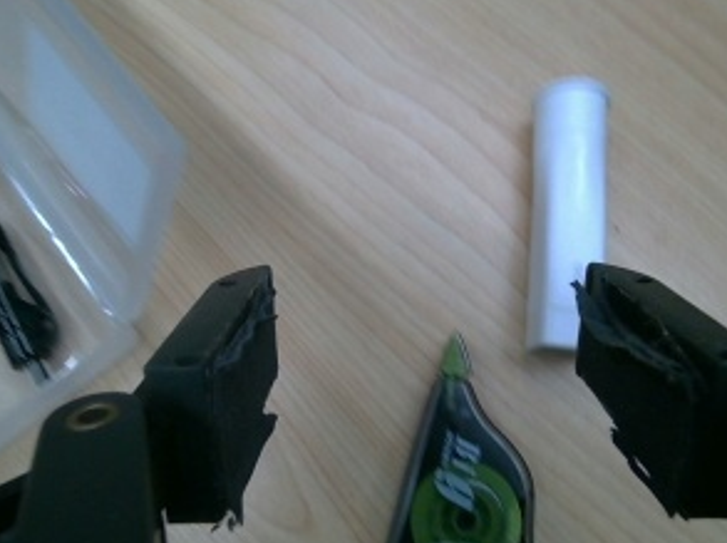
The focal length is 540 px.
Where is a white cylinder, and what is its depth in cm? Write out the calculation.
Pixel: (566, 207)
Edge pixels: (564, 349), (574, 77)
Apparent span = √((574 − 564)² + (349 − 77)²) = 272 px
Physical span ≈ 8.9 cm
Distance from the camera = focal length × physical span / apparent span = 540 × 8.9 / 272 = 17.7 cm
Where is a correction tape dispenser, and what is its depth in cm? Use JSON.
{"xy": [462, 479], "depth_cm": 15.1}
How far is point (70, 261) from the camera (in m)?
0.178
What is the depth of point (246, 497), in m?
0.160
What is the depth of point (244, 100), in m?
0.198
